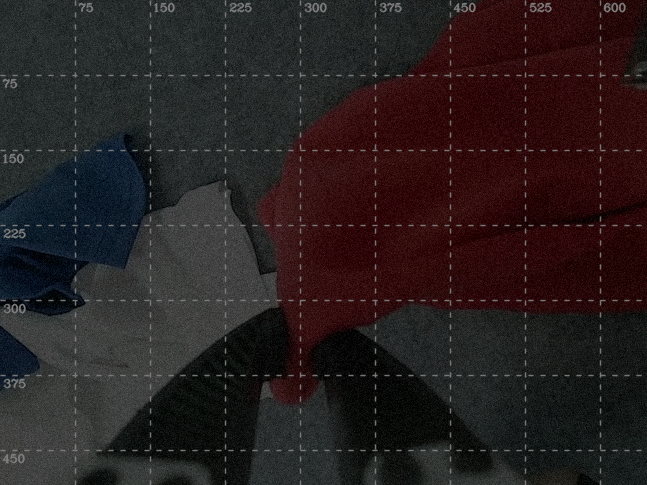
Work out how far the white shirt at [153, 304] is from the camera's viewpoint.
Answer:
Maybe 0.261 meters.
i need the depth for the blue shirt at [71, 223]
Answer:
It's about 0.251 meters away.
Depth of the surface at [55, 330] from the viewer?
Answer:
0.225 meters.
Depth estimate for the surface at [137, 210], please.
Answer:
It's roughly 0.274 meters from the lens.
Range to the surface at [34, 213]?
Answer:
Maybe 0.247 meters.
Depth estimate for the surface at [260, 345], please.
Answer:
The depth is 0.116 meters.
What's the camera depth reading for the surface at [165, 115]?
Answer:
Looks like 0.295 meters.
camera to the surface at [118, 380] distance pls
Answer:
Roughly 0.252 meters.
